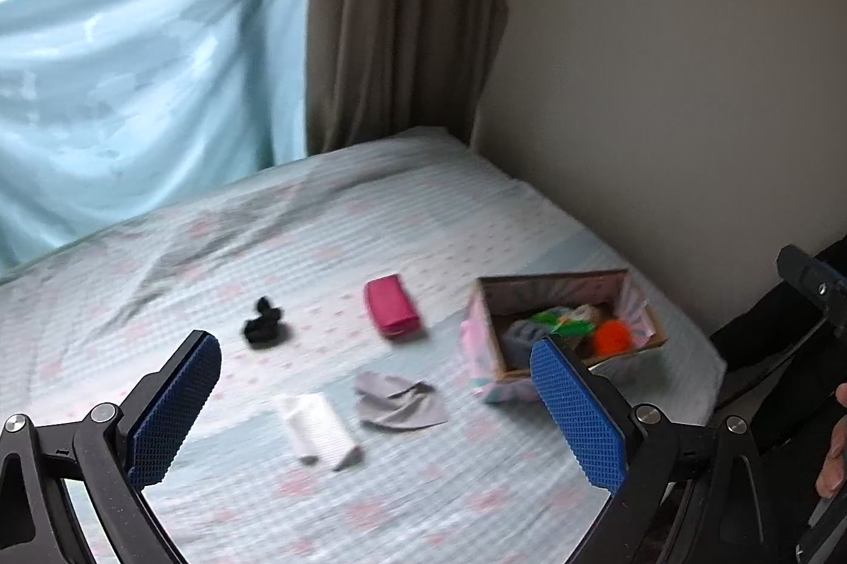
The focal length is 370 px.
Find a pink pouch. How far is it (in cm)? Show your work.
Pixel: (392, 309)
Endpoints: (371, 316), (408, 298)
Span in the image = √((408 − 371)² + (316 − 298)²) = 41 px
Actual span ≈ 6.7 cm
Depth = focal length × actual span / span in the image = 370 × 6.7 / 41 = 60.5 cm
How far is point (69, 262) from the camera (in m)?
0.607
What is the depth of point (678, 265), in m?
0.680
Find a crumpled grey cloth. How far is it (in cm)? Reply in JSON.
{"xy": [400, 402], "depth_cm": 49.3}
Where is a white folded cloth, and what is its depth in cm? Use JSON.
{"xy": [317, 427], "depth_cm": 45.4}
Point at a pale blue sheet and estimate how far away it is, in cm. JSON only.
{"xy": [94, 115], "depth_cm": 69.4}
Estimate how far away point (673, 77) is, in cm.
56.1
